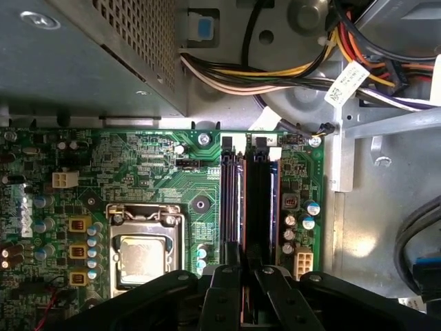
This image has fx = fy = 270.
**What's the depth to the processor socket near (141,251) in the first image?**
18.0 cm

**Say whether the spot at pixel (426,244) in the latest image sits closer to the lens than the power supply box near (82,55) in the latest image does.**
No

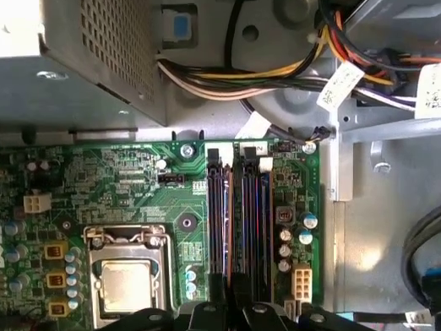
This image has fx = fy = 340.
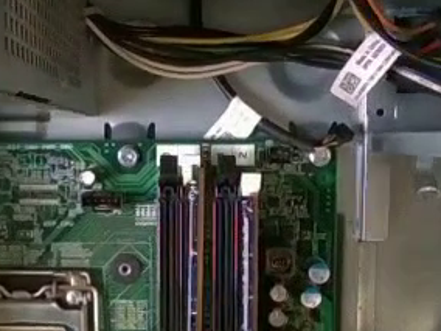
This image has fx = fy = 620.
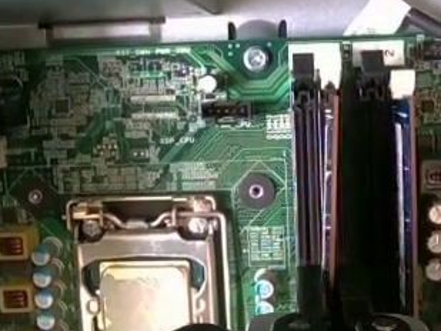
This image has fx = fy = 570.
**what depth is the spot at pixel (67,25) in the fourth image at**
19.1 cm

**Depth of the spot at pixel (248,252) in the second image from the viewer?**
18.6 cm

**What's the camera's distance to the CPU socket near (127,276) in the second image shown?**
19.7 cm

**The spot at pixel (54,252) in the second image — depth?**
19.3 cm

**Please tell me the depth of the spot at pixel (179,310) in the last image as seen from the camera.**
19.5 cm

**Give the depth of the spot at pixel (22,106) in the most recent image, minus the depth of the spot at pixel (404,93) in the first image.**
2.9 cm

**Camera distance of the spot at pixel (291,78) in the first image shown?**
17.6 cm

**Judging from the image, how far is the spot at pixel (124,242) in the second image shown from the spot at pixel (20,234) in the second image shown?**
6.7 cm

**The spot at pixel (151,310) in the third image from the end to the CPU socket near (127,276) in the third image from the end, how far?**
10.0 cm

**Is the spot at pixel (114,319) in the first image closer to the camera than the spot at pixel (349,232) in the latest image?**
Yes

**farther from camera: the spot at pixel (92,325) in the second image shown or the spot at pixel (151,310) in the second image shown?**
The spot at pixel (92,325) in the second image shown

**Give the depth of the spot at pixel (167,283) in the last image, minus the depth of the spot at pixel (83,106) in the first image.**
4.4 cm

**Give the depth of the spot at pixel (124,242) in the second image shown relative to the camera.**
19.8 cm

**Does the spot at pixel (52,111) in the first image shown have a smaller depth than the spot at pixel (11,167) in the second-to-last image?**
Yes

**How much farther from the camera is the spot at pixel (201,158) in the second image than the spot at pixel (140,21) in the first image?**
10.9 cm

